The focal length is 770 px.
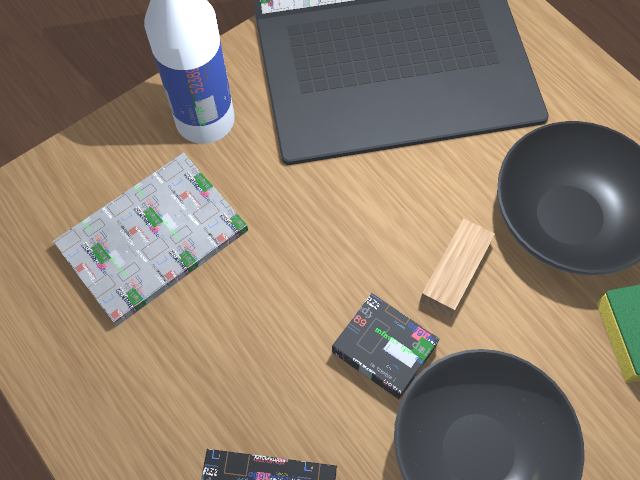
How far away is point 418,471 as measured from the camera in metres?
0.783

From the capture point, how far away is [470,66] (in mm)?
1002

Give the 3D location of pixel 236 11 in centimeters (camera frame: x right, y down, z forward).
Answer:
(-20.9, -57.2, 192.3)

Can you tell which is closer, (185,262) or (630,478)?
(630,478)

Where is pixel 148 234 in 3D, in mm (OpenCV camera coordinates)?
(-201, -6, 899)

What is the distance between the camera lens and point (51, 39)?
6.203 ft

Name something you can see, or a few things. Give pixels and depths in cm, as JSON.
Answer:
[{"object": "box", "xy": [385, 345], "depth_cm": 82.9}, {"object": "bowl", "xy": [574, 197], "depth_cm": 93.0}]

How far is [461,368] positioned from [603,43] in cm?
134.0

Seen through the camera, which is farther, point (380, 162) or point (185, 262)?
point (380, 162)

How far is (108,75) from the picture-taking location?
1844mm

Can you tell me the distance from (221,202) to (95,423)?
0.287m

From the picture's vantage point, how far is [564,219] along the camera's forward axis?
918 millimetres

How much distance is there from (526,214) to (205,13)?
17.18 inches

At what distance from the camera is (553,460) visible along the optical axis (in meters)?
0.784

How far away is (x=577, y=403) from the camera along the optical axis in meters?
0.829

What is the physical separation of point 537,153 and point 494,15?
22.7cm

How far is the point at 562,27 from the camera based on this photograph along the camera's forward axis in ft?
3.424
